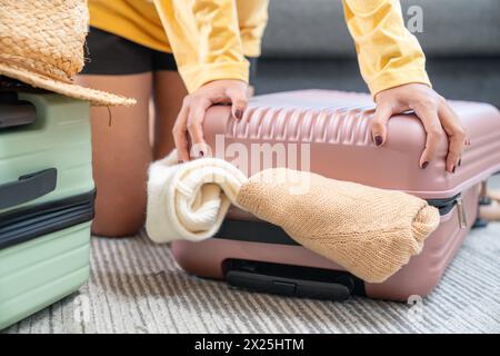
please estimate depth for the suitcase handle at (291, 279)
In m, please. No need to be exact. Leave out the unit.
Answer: 1.42
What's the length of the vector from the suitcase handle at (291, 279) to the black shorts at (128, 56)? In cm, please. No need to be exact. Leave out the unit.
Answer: 55
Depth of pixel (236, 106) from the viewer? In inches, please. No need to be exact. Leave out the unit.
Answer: 56
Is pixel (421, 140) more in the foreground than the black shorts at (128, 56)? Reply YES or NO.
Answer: YES.
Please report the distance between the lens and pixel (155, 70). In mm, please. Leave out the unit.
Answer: 1853
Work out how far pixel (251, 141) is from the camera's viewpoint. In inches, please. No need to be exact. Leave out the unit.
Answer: 56
